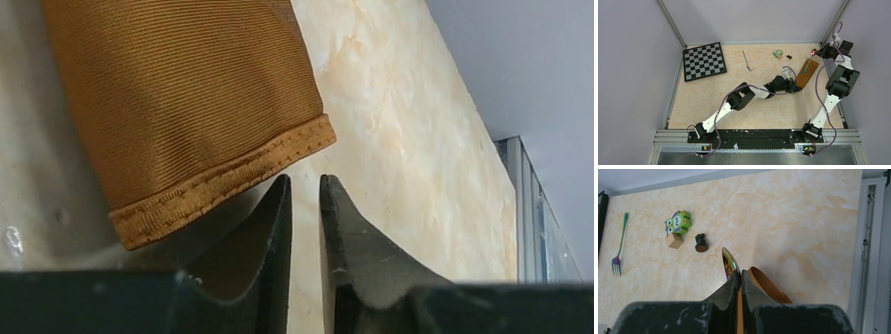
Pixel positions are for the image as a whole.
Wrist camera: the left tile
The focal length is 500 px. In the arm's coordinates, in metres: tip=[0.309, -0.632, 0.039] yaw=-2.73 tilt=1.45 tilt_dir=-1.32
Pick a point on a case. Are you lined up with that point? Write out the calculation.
Case: at (156, 19)
Going straight down, the gripper lands at: (270, 196)
Offset right in the picture ≈ -0.066 m
Offset up in the picture ≈ 0.014 m
Picture right, in the arm's axes = (cos(yaw), sin(yaw)) = (cos(-2.73), sin(-2.73)) = (-0.916, -0.400)
Picture up, in the arm's axes = (-sin(yaw), cos(yaw)) = (0.400, -0.916)
Move = offset right × picture right + offset up × picture up = -0.066 × (-0.916, -0.400) + 0.014 × (0.400, -0.916) = (0.066, 0.014) m
New position = tip + move = (0.309, -0.632) + (0.066, 0.014) = (0.375, -0.618) m
Length of the move = √(0.066² + 0.014²) = 0.067 m
Lined up (within 0.02 m)? 0.067 ≥ 0.02, so no
